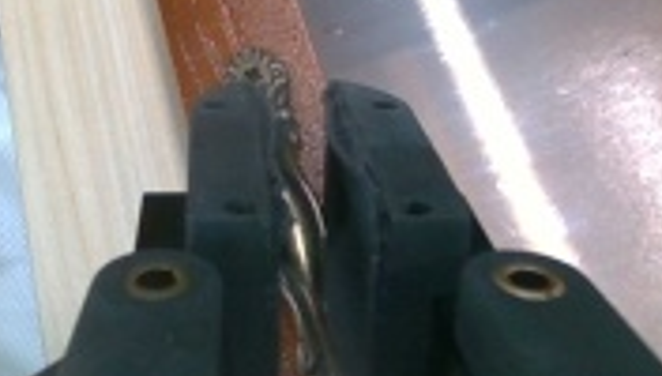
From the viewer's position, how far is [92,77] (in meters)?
0.225

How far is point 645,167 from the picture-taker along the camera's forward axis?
18.6 cm

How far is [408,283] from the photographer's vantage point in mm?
85

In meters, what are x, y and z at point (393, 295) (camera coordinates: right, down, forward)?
(0.006, 0.011, 0.086)

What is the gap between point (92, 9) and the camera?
0.758 feet

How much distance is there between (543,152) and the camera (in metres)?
0.189

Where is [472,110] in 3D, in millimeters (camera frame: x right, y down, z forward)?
(32, -18, 193)

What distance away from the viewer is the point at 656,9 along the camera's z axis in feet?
0.644

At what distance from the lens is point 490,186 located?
0.188 meters

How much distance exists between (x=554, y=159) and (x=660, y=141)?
0.022 meters

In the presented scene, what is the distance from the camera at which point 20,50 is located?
23.2 cm

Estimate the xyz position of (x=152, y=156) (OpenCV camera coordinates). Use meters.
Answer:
(-0.048, -0.008, 0.213)

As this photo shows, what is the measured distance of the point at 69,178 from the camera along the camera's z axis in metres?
0.217
